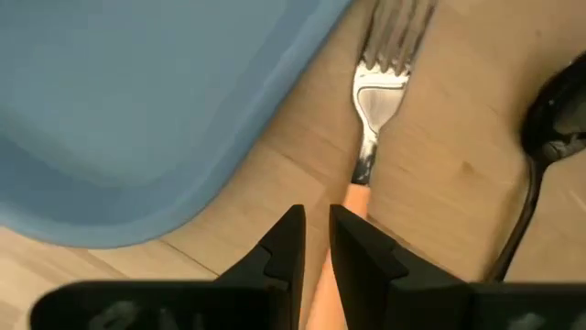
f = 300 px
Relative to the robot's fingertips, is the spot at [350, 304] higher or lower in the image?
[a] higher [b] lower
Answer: b
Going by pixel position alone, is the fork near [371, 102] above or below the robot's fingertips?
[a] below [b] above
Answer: b
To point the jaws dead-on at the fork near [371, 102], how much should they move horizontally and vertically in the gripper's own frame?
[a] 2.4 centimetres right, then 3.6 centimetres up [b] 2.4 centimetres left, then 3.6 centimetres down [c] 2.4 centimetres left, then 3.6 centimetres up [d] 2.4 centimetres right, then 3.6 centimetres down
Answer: a
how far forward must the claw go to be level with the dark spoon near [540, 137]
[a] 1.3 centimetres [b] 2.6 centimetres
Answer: b
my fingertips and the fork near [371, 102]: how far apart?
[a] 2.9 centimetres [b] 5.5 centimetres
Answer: b
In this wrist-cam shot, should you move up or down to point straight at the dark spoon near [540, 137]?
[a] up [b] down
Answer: a
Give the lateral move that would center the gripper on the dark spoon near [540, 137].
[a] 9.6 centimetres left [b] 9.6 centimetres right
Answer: b
